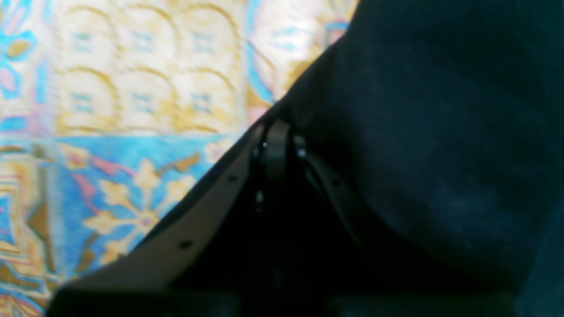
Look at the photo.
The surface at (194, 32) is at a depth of 0.105 m.
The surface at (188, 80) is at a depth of 0.109 m.
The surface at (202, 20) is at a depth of 0.104 m.
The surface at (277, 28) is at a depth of 0.106 m.
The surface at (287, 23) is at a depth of 0.105 m.
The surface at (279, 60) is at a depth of 0.108 m.
